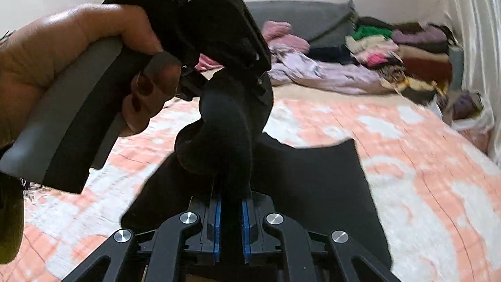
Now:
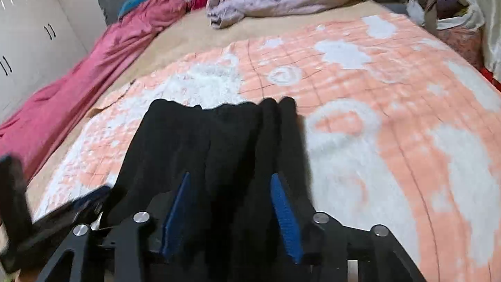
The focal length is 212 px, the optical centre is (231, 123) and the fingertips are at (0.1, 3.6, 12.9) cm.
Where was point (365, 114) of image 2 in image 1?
[403, 167]
